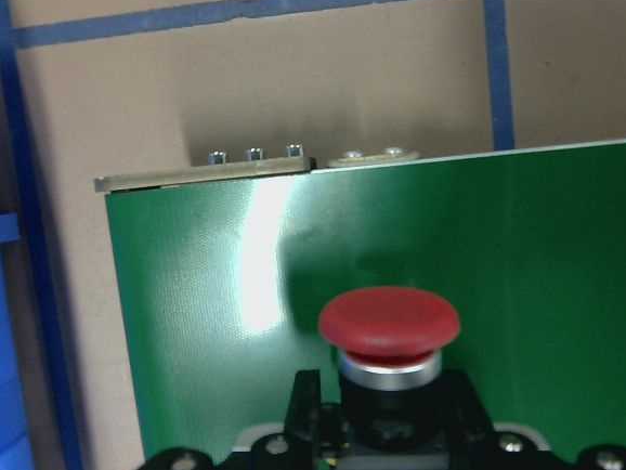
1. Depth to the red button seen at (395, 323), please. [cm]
About 14.2 cm
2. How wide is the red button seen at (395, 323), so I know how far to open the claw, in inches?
About 1.6 in
